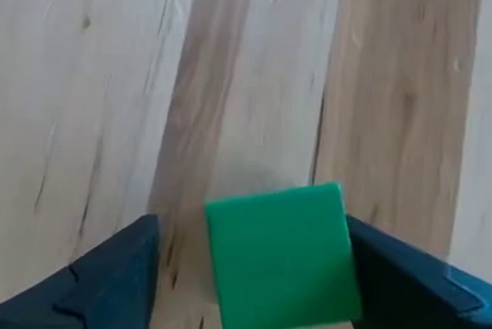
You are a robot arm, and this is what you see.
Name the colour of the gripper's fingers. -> Dark blue
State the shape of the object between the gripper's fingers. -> It is shaped like a cube, with a square face towards the camera.
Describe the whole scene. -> A green cube sits between two dark blue gripper fingers at the bottom of the view. Beneath them is a wooden surface made of light and brown strips with visible grain and a few dark cracks or streaks. Nothing else is on the visible part of the surface.
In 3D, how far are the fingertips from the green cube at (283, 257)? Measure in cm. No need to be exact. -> ~2 cm
